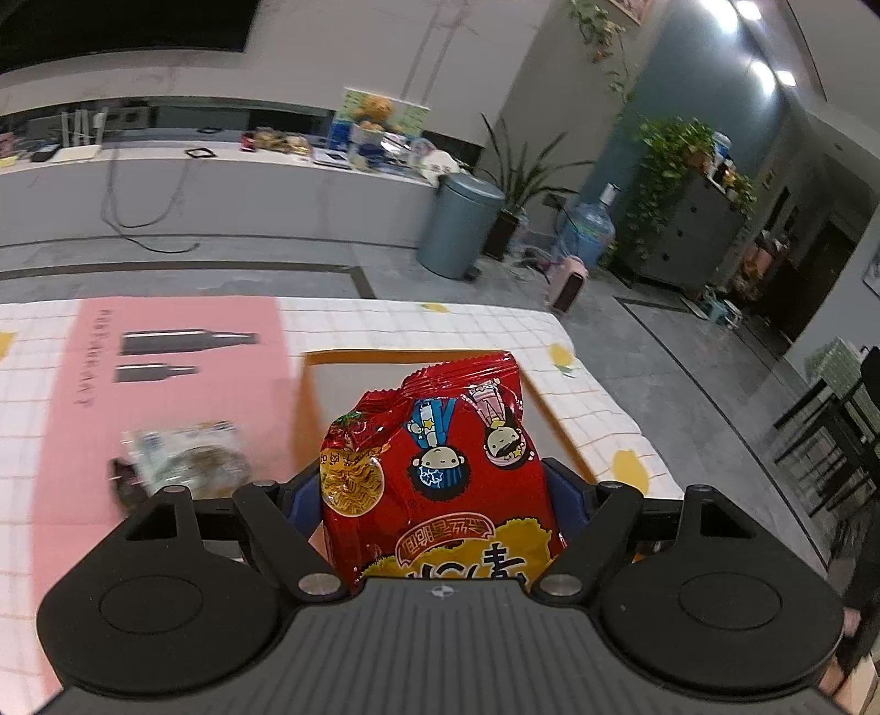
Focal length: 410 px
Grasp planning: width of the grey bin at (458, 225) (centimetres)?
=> 24.5
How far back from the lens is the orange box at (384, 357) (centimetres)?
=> 34.4
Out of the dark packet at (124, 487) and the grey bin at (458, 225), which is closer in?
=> dark packet
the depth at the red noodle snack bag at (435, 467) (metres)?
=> 0.125
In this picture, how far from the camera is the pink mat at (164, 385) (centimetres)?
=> 35.1
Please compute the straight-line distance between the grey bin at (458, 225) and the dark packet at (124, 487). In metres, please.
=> 1.432
